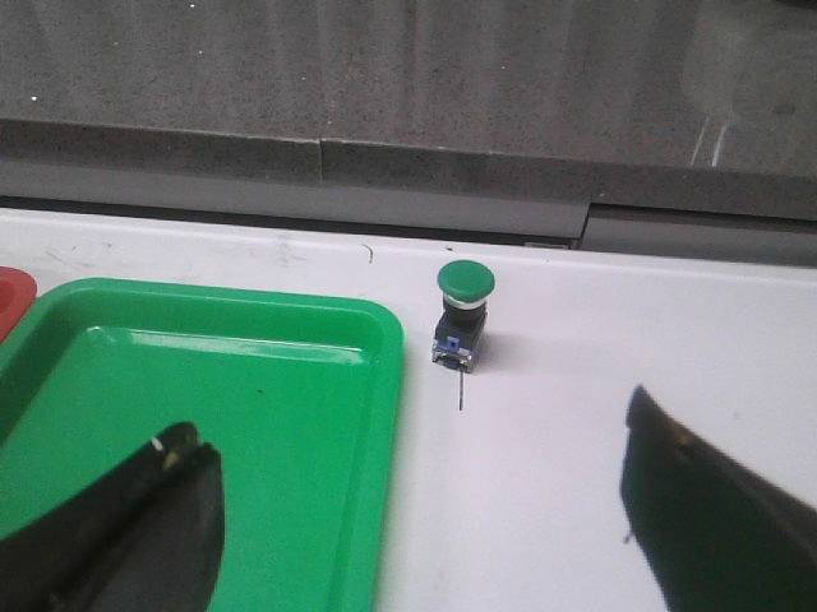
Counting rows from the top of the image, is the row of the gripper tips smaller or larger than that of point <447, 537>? Smaller
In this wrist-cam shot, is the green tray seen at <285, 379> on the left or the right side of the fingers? Left
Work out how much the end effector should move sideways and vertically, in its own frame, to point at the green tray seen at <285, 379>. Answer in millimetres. Left by 88 millimetres; down by 139 millimetres
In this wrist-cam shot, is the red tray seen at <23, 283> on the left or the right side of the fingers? Left
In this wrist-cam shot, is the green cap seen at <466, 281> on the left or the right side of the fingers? Right
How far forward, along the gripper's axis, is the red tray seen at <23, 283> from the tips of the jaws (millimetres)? Roughly 332 millimetres
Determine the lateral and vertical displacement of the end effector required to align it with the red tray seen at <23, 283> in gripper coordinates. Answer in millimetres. Left by 281 millimetres; down by 85 millimetres
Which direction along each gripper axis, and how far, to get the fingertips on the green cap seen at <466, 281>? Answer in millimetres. Right by 35 millimetres; down by 66 millimetres; forward by 288 millimetres
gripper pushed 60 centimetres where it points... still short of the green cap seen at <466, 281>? No
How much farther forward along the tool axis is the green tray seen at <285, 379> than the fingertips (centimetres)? Roughly 28.8 centimetres
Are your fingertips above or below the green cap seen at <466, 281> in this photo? Below
